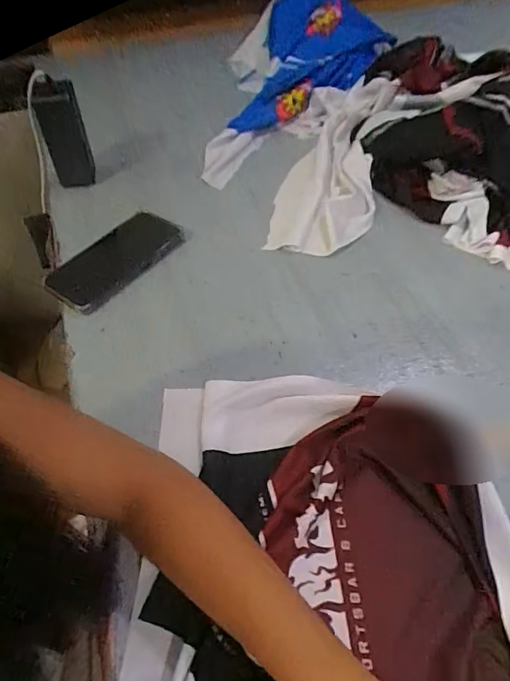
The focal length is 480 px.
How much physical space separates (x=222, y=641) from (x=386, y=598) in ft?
0.411

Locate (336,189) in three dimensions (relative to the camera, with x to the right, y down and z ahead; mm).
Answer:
(114, -210, 675)

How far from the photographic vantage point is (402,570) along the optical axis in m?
0.373

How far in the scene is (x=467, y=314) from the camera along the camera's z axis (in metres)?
0.526

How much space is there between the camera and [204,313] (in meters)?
0.548

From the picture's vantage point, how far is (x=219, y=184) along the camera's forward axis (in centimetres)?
74.2

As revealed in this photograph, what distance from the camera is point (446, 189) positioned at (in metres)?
0.666

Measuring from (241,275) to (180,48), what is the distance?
0.641 meters

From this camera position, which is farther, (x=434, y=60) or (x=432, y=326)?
(x=434, y=60)

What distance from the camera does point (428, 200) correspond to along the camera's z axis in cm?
68.1

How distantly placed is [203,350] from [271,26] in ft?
2.956

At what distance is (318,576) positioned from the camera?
0.374 metres

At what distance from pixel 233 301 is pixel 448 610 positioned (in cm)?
35.8

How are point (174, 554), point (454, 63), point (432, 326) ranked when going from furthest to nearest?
point (454, 63)
point (432, 326)
point (174, 554)

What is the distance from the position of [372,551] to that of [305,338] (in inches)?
8.84

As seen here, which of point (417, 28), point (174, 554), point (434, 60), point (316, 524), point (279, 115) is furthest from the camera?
point (417, 28)

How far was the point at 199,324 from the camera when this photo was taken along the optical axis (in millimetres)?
539

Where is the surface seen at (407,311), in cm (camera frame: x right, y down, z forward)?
(17.1, -3.3, 54.5)

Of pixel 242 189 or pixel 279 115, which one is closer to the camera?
pixel 242 189

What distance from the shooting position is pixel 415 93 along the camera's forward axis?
0.773m

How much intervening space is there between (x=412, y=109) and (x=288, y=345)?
0.425 meters

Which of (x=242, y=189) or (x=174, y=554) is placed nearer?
(x=174, y=554)

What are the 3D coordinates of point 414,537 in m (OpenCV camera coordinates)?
(0.127, 0.157, 0.386)
